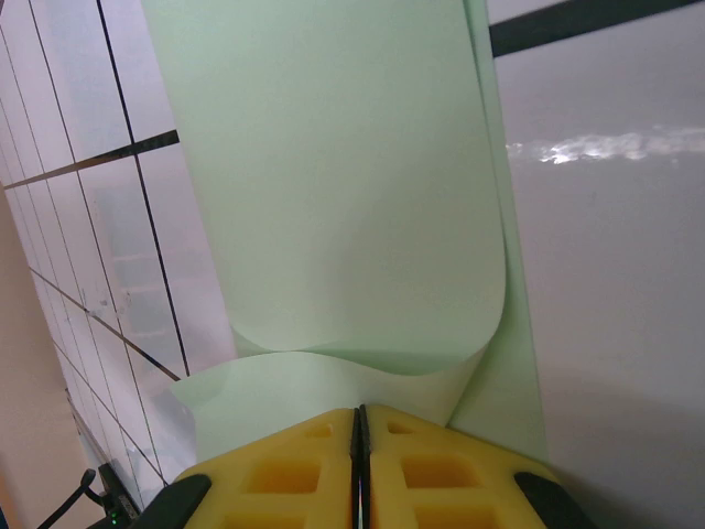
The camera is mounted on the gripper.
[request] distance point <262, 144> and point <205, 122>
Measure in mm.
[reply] approximately 27 mm
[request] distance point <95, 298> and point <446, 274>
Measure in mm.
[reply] approximately 286 mm
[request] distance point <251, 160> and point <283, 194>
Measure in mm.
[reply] approximately 14 mm
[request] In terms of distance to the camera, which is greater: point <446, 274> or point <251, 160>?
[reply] point <251, 160>
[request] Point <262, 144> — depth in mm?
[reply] approximately 98 mm
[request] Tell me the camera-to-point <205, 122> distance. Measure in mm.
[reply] approximately 115 mm
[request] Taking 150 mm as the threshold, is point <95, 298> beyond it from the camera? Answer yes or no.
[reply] yes
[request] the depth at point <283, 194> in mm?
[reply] approximately 97 mm
